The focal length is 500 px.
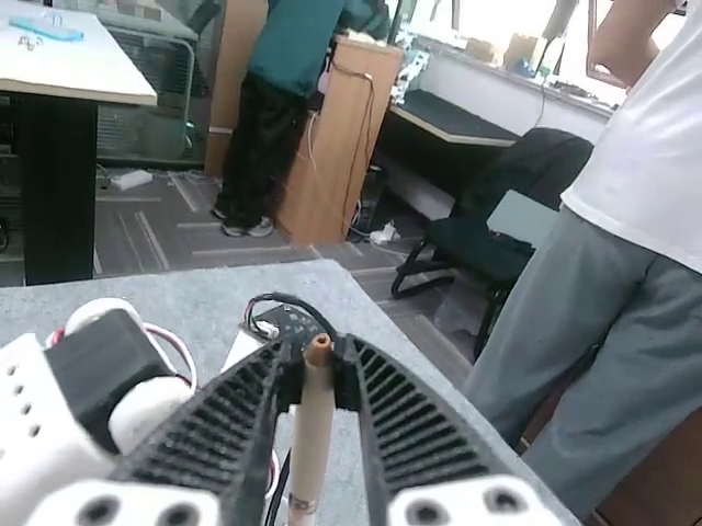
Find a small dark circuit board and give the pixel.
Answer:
(280, 320)

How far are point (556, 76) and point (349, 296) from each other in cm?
168.4

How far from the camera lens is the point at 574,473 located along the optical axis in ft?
2.67

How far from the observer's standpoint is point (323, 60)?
1.78 metres

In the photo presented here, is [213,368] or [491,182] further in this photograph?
[491,182]

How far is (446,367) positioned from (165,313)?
1.20m

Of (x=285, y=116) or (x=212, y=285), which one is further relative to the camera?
(x=285, y=116)

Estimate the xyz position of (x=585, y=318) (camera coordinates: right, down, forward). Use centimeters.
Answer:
(37.0, 9.2, 76.8)

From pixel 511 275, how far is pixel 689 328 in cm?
85.3

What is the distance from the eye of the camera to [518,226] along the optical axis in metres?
1.64

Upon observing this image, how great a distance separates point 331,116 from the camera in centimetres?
183.7

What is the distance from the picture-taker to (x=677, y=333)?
26.90 inches

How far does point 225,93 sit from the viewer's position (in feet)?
7.38

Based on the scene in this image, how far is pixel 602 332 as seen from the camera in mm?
782

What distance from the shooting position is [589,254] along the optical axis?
731 millimetres

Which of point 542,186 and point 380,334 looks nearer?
point 380,334

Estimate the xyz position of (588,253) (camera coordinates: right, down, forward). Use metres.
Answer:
(0.358, -0.007, 0.732)

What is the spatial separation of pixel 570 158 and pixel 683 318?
41.67 inches
